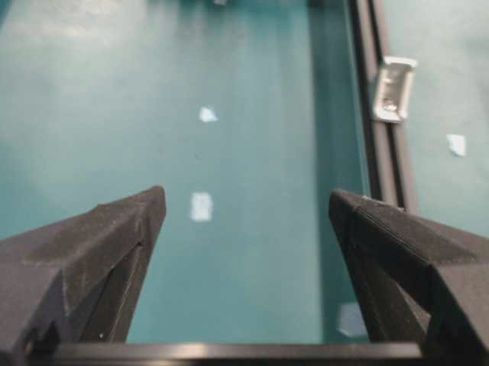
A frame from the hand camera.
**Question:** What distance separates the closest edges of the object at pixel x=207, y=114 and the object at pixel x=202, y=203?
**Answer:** roughly 5.6 centimetres

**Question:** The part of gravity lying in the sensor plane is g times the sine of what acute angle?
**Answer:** roughly 32°

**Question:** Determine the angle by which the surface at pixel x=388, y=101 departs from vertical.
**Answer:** roughly 83°

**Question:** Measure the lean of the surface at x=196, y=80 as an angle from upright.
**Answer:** roughly 90°

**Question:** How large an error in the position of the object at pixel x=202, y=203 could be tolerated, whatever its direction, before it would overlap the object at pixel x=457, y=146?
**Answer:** roughly 17.4 centimetres

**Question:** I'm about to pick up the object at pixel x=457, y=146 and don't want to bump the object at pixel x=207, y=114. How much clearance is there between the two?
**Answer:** roughly 16.4 centimetres

